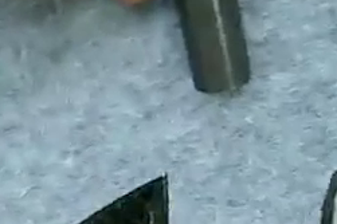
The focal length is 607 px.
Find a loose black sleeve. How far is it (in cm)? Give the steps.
Position in the image: (212, 28)
Opposite edges: (183, 36), (242, 24)
Apparent size = √((242 − 183)² + (36 − 24)²) = 60 px
Real size ≈ 1.7 cm
Depth = focal length × real size / apparent size = 607 × 1.7 / 60 = 17.2 cm
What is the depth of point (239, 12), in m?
0.166
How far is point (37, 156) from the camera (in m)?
0.199
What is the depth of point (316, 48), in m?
0.179
